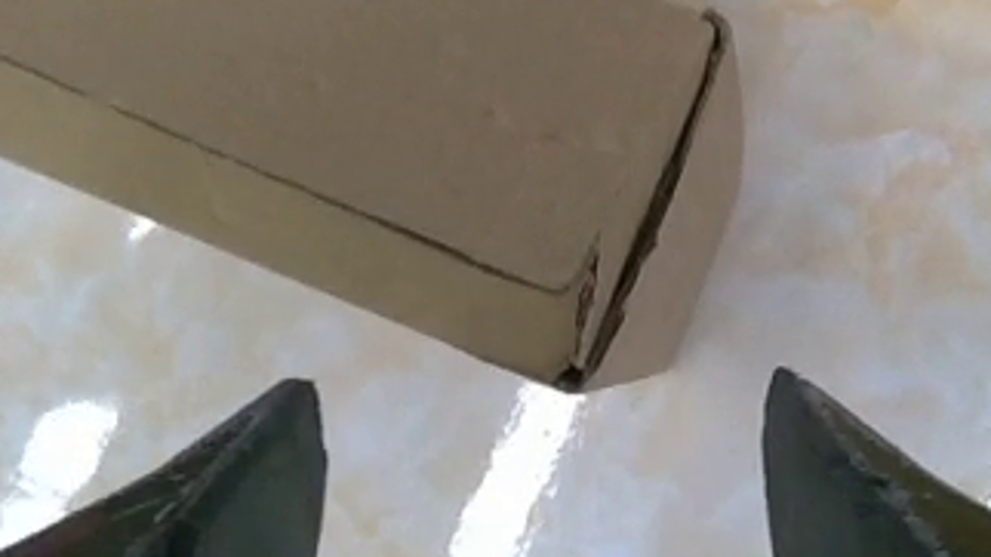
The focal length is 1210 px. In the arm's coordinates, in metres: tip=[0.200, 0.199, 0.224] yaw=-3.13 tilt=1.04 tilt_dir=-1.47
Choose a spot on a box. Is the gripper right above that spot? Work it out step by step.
Box: at (435, 121)
Where the gripper would land: (659, 419)
Gap right in the image ≈ -0.019 m
Gap up in the image ≈ 0.040 m
Image right, in the arm's axes = (cos(yaw), sin(yaw)) = (cos(-3.13), sin(-3.13)) = (-1.000, -0.012)
Image up, in the arm's axes = (-sin(yaw), cos(yaw)) = (0.012, -1.000)
Move = gap right × image right + gap up × image up = -0.019 × (-1.000, -0.012) + 0.040 × (0.012, -1.000) = (0.019, -0.040) m
Target = tip + move = (0.200, 0.199) + (0.019, -0.040) = (0.219, 0.159) m
Distance to move = √(0.019² + (-0.040)²) = 0.044 m
Lined up (within 0.02 m)? 0.044 ≥ 0.02, so no
